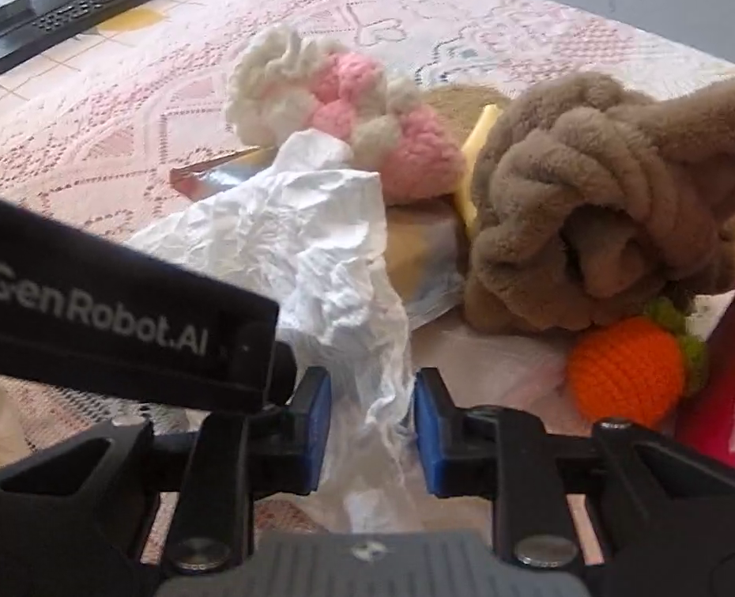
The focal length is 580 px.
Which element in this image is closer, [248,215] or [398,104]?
[248,215]

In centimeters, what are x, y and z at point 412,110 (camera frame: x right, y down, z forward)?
(1.5, -6.1, 18.8)

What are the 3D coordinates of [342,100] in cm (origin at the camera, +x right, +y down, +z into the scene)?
(-0.8, -6.5, 19.0)

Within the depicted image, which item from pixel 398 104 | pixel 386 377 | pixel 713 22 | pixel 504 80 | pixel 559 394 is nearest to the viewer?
pixel 386 377

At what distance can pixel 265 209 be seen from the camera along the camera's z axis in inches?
5.81

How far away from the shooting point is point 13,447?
0.584ft

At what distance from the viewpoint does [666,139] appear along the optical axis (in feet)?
0.43

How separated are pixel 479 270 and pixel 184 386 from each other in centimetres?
10.2

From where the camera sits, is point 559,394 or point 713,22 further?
point 713,22

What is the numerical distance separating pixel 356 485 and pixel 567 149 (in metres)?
0.10

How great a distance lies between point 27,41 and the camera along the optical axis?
38.7cm

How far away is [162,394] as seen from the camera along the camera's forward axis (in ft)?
0.29

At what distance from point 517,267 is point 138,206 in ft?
0.63

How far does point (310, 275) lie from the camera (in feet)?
0.45

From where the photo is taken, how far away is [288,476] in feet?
0.30

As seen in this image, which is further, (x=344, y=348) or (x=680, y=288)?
(x=680, y=288)

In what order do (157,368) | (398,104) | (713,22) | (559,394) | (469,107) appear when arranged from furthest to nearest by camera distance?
(713,22), (469,107), (559,394), (398,104), (157,368)

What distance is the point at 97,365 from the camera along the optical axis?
0.263ft

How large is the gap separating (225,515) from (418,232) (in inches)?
6.22

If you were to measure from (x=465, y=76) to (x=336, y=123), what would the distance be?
216 mm

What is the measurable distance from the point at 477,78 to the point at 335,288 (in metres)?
0.29

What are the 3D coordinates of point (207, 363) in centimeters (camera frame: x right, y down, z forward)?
(-2.6, 1.1, 9.6)

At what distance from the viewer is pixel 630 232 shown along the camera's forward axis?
5.95 inches
